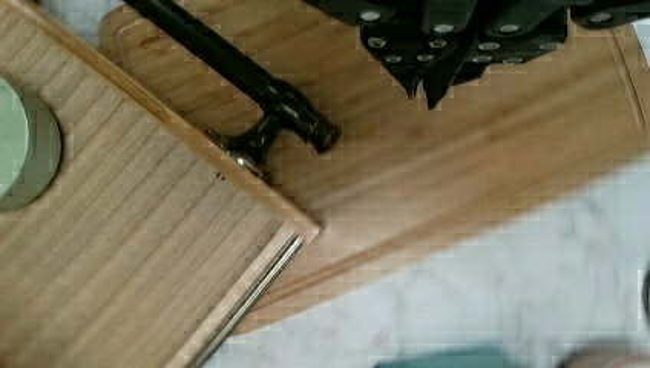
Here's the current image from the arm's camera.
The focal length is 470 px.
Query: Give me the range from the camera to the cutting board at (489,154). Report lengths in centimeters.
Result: Approximately 39 cm.
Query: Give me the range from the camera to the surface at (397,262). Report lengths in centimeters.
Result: Approximately 39 cm.
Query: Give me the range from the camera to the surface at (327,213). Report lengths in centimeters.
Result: Approximately 39 cm.
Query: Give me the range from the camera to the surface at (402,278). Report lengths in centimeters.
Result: Approximately 39 cm.
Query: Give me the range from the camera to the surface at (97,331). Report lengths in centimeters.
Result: Approximately 38 cm.
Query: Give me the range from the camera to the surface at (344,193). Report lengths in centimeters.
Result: Approximately 39 cm.
